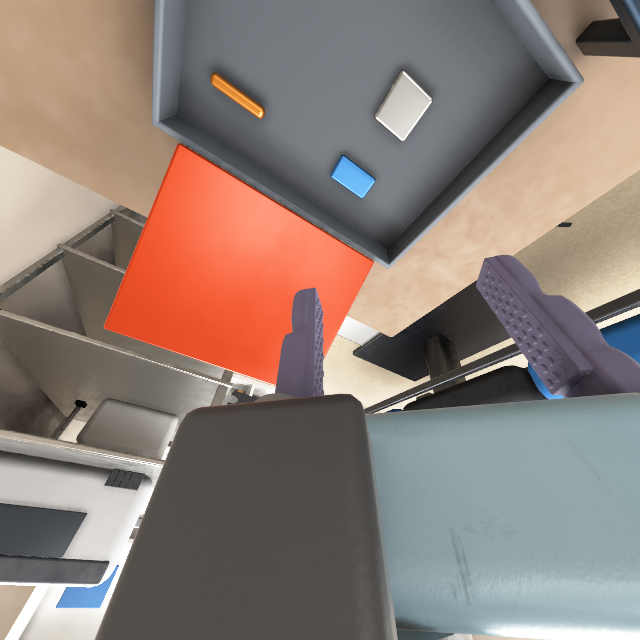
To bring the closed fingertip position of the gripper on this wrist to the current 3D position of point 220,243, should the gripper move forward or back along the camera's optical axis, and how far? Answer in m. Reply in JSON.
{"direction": "forward", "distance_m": 0.179}

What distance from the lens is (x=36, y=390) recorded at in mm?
1108

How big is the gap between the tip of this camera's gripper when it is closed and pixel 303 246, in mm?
225

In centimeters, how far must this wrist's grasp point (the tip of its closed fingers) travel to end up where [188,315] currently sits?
25.5

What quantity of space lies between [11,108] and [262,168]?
1.077 ft

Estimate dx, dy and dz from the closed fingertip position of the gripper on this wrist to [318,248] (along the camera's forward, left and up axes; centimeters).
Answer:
(21.1, 0.3, 8.8)

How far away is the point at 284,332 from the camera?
0.345 meters

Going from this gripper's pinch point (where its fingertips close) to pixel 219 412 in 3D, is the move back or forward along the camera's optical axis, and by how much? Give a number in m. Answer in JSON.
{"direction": "back", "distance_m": 0.079}

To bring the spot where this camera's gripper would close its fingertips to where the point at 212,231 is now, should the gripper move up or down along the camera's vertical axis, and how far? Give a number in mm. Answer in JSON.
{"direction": "up", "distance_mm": 98}

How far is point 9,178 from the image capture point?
0.622 meters

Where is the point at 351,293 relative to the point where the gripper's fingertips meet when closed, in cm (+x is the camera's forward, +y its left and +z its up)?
(23.8, -4.7, 2.9)

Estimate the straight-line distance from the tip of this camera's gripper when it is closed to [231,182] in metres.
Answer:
0.251

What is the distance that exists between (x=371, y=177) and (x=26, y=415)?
177.1 centimetres

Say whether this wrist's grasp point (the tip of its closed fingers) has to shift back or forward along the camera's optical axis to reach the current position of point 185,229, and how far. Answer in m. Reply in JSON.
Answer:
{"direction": "forward", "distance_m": 0.166}

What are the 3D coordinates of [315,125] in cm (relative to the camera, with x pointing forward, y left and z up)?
(27.7, 0.5, 22.6)

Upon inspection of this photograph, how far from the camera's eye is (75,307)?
1.111 m

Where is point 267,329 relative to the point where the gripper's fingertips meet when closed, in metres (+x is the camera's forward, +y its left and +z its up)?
(0.219, 0.075, -0.024)

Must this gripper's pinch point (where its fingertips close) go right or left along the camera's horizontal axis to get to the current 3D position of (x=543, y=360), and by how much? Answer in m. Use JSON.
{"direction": "right", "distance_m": 0.071}

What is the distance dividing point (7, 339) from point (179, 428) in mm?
1262

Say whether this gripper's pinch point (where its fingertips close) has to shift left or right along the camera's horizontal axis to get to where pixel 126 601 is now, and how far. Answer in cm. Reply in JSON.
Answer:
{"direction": "left", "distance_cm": 2.2}
